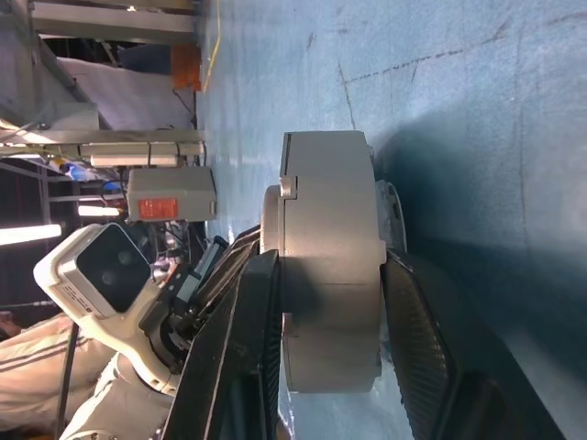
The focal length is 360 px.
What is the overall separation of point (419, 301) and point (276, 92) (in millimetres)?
236

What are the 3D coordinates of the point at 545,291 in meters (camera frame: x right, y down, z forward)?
(0.058, 0.015, 0.081)

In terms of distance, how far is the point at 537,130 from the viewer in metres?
0.080

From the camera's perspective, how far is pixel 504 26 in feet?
0.281

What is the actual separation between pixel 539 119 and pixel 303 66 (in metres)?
0.164

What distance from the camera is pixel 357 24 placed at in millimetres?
153

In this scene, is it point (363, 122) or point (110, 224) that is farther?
point (110, 224)

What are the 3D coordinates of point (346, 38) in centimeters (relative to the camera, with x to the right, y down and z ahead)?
(2.6, -8.4, 16.4)

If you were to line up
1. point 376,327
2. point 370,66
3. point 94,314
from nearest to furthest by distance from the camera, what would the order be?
point 376,327 → point 370,66 → point 94,314

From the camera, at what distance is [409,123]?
0.407 feet

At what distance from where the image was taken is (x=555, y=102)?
0.076 metres

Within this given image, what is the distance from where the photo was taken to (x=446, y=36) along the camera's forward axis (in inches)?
4.11

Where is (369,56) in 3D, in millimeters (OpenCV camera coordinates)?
(33, -68, 147)

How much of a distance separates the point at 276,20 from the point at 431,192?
206 millimetres

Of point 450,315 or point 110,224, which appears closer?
point 450,315

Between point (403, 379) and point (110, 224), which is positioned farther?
point (110, 224)

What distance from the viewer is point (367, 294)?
3.46 inches

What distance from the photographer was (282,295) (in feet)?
0.296

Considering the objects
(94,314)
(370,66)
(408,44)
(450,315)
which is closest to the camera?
(450,315)

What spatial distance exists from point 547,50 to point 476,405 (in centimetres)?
7.4

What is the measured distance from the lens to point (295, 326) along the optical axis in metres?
0.093

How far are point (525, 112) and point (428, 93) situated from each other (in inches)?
1.42

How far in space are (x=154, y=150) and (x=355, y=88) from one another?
2.488 ft
